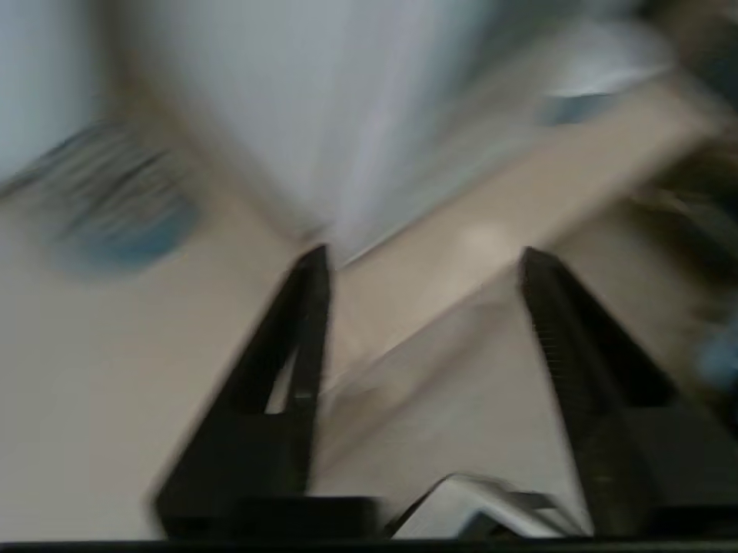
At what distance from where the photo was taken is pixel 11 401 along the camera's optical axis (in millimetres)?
378

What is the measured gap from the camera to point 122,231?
16.71 inches

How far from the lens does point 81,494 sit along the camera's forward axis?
35.3 centimetres

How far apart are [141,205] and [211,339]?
132 millimetres

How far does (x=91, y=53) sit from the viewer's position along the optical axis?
439mm

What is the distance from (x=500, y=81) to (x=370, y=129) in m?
0.158

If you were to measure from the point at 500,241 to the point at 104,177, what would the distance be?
0.411 meters

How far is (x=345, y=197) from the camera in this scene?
460 mm

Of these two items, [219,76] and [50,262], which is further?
[219,76]

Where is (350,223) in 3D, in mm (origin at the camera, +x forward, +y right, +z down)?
(481, -18, -51)

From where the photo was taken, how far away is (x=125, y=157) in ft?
1.538

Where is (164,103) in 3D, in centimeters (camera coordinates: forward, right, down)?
(54.8, -21.9, -18.6)

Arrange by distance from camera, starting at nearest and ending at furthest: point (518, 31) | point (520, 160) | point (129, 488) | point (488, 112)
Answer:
point (129, 488)
point (518, 31)
point (488, 112)
point (520, 160)

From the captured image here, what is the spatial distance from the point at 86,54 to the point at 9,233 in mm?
170

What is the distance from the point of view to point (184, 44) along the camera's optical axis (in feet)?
1.701

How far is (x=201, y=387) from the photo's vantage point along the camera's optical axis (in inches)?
16.22

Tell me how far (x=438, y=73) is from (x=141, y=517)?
37.1 cm

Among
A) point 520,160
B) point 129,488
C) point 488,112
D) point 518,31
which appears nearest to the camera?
point 129,488

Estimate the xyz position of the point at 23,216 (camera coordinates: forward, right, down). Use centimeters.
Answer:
(46.5, -31.3, -5.5)

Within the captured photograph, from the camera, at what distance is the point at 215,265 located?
47.8cm

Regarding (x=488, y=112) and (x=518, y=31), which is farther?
(x=488, y=112)

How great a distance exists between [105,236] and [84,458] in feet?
0.573

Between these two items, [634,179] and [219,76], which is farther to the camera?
[634,179]
